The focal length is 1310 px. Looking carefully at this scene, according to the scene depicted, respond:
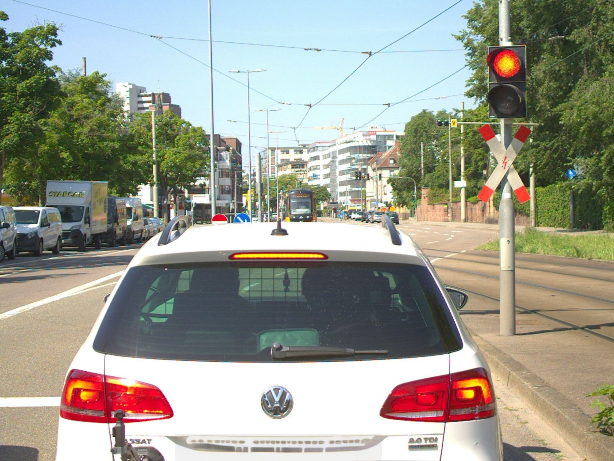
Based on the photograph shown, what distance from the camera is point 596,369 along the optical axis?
1098cm

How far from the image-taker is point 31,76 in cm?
5556

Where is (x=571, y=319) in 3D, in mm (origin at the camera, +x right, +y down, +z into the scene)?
(3254, 1080, 16123)

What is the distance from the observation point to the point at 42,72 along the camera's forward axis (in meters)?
56.4

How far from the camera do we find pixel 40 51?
55002mm

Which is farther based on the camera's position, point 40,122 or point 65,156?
point 65,156

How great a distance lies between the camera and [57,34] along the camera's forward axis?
2203 inches

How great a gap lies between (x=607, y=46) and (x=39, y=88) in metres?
23.9

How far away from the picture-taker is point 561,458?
26.3 feet

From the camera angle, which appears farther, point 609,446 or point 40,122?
point 40,122

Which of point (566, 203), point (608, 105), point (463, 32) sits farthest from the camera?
point (566, 203)

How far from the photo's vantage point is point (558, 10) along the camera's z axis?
182ft

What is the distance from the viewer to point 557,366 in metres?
11.2

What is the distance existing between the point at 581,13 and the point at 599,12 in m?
2.76

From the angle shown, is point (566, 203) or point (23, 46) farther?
point (566, 203)

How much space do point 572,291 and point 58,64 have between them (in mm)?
39793

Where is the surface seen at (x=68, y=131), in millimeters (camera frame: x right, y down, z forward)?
(-11854, -4848, 65344)

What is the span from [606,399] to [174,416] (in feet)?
17.7

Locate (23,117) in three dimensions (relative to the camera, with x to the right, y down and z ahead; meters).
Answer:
(-11.62, -4.58, 53.89)

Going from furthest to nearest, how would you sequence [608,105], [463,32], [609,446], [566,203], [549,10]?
[566,203] → [463,32] → [549,10] → [608,105] → [609,446]

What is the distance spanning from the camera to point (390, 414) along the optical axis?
4.46 meters

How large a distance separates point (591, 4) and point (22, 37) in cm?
2444

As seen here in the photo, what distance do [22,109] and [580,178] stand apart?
29224 millimetres
